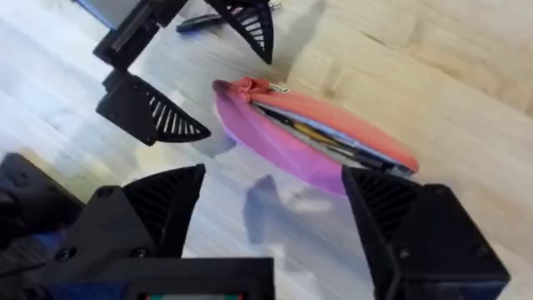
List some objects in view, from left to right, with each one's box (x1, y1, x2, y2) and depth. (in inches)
black pen: [177, 1, 281, 34], 15.8 in
pink pencil case: [213, 78, 419, 194], 11.5 in

